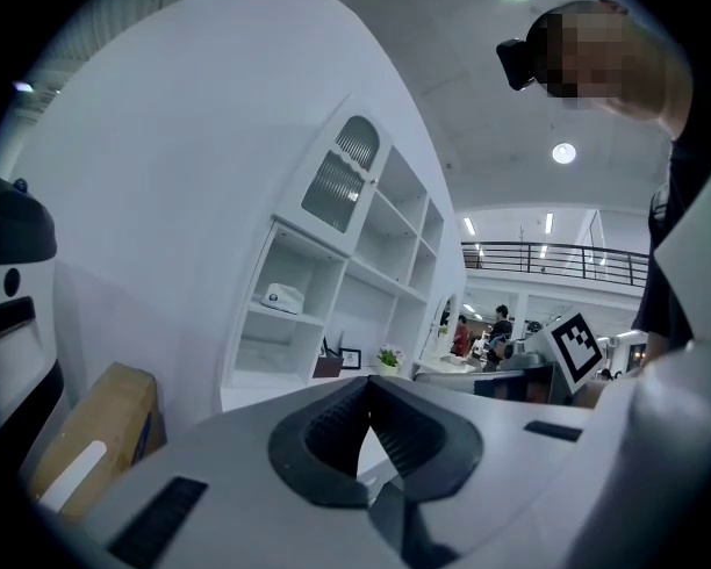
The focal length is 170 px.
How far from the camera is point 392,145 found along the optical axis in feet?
2.349

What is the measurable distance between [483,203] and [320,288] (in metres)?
6.282

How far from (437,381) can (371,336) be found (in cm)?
99.6

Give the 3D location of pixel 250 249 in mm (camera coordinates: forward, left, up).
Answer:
(618, 406, 137)

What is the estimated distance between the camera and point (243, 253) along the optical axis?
1.977ft

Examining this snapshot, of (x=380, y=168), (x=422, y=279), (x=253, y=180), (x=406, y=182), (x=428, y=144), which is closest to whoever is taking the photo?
(x=253, y=180)

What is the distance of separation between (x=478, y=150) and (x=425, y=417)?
6.030m

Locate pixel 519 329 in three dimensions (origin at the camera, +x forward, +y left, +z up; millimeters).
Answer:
(2836, -3523, -961)

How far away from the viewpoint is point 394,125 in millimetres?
1088

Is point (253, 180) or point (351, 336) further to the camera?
point (351, 336)

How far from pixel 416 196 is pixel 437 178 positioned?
0.901 metres

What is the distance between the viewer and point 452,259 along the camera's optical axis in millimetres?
1905

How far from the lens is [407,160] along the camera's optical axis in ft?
2.630

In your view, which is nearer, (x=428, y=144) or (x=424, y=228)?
(x=424, y=228)

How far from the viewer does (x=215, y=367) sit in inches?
21.35

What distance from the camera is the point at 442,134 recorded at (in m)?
3.551

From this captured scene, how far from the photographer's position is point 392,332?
3.907ft

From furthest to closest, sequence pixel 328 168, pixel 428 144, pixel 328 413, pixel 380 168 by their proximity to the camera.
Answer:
1. pixel 428 144
2. pixel 380 168
3. pixel 328 168
4. pixel 328 413

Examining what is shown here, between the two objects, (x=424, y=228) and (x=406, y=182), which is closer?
(x=406, y=182)

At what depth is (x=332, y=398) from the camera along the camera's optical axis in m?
0.079

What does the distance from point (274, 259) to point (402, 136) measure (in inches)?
55.00

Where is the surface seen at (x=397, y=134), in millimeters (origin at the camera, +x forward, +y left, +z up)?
(1118, -323, 1198)

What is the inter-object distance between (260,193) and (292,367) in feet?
2.350
